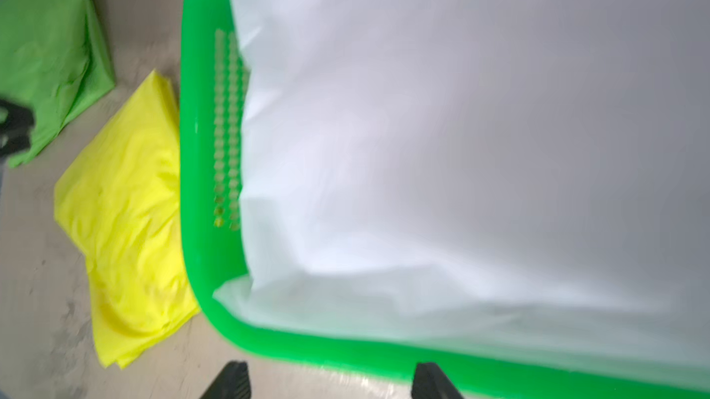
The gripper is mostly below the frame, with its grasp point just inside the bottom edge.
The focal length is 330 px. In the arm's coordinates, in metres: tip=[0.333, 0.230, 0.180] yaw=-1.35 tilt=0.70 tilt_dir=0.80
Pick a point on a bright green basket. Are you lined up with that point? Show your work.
Bright green basket: pixel (214, 75)
Going straight down, the gripper lands at: (428, 291)
Gap right in the picture ≈ -0.126 m
Gap up in the picture ≈ 0.140 m
Picture right, in the arm's axes = (cos(yaw), sin(yaw)) = (cos(-1.35), sin(-1.35)) = (0.219, -0.976)
Picture up, in the arm's axes = (-sin(yaw), cos(yaw)) = (0.976, 0.219)
Move = gap right × picture right + gap up × picture up = -0.126 × (0.219, -0.976) + 0.140 × (0.976, 0.219) = (0.109, 0.154) m
New position = tip + move = (0.333, 0.230) + (0.109, 0.154) = (0.442, 0.384) m
Distance to move = √(0.109² + 0.154²) = 0.189 m
Lined up (within 0.02 m)? 0.189 ≥ 0.02, so no
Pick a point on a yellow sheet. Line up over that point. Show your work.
Yellow sheet: pixel (118, 187)
Going straight down, the gripper lands at: (428, 291)
Gap right in the picture ≈ -0.311 m
Gap up in the picture ≈ 0.082 m
Picture right, in the arm's axes = (cos(yaw), sin(yaw)) = (cos(-1.35), sin(-1.35)) = (0.219, -0.976)
Picture up, in the arm's axes = (-sin(yaw), cos(yaw)) = (0.976, 0.219)
Move = gap right × picture right + gap up × picture up = -0.311 × (0.219, -0.976) + 0.082 × (0.976, 0.219) = (0.012, 0.321) m
New position = tip + move = (0.333, 0.230) + (0.012, 0.321) = (0.345, 0.551) m
Distance to move = √(0.012² + 0.321²) = 0.321 m
Already lined up (within 0.02 m)? 0.321 ≥ 0.02, so no
